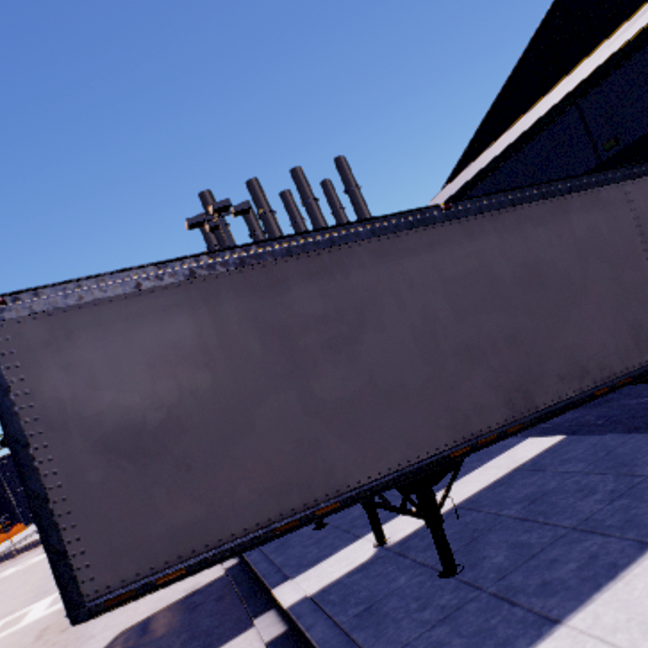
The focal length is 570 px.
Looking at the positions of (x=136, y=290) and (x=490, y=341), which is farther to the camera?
(x=490, y=341)

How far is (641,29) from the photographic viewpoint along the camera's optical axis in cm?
823

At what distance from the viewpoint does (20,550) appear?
139ft

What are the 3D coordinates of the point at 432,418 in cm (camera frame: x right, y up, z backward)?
(122, -105, -616)

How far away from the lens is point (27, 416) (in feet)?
17.1

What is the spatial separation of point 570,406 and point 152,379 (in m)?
4.73

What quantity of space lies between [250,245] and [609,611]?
4.69 meters

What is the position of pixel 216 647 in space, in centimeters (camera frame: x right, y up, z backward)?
(-148, -454, -796)

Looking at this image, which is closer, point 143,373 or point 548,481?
point 143,373

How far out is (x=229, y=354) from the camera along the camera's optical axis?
576 cm

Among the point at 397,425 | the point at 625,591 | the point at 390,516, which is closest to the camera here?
the point at 625,591

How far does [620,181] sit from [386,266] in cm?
383

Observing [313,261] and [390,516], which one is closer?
[313,261]

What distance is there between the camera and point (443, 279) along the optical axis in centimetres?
655

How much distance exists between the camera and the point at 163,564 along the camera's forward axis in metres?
5.22

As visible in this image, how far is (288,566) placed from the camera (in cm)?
922

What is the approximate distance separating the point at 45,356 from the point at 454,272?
4191 mm

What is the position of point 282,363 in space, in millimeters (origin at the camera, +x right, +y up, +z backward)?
(-382, -410, -5870)

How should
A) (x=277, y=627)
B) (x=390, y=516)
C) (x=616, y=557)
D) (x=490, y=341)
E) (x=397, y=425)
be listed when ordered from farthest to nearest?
(x=390, y=516) > (x=277, y=627) > (x=490, y=341) > (x=397, y=425) > (x=616, y=557)

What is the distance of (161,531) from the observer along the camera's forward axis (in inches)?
207

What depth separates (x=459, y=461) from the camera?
20.6ft

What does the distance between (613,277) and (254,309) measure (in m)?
4.75

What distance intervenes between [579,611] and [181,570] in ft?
11.4
